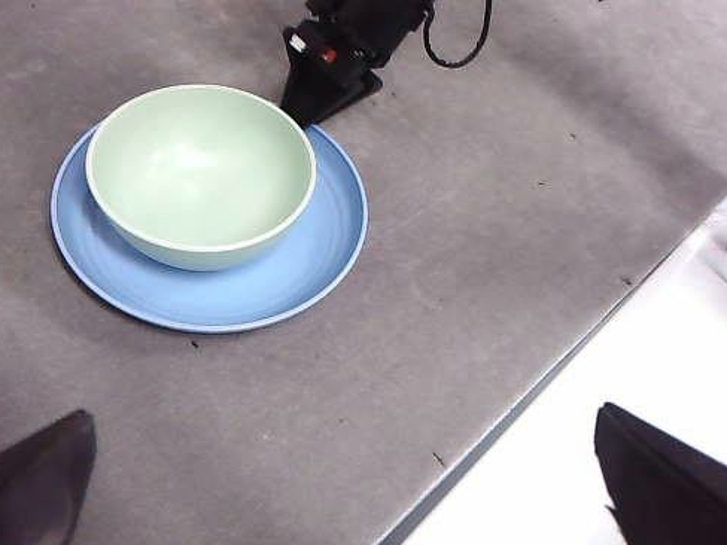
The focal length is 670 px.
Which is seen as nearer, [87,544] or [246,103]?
[87,544]

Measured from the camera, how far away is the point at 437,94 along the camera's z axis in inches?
23.62

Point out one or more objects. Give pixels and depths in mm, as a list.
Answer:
- grey table (501, 201): 534 mm

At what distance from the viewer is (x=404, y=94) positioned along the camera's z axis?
590 millimetres

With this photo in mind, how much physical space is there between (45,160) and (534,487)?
38.3 centimetres

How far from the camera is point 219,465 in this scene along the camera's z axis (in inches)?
14.28

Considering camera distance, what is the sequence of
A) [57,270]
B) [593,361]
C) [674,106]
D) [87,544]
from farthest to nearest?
[674,106] → [593,361] → [57,270] → [87,544]

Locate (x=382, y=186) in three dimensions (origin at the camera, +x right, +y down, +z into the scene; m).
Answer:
(0.014, -0.066, 0.515)

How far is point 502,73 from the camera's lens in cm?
64.2

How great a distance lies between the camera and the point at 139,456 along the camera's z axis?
35.6 cm

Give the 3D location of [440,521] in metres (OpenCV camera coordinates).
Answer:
(0.042, 0.136, 0.372)

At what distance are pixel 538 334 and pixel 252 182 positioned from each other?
0.22 metres

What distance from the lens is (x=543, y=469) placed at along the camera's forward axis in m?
0.40

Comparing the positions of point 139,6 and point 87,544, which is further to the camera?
point 139,6

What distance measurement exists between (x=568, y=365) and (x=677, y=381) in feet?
0.25

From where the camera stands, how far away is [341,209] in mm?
482

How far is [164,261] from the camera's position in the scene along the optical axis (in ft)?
1.36

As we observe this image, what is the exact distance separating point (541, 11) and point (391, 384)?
500 millimetres
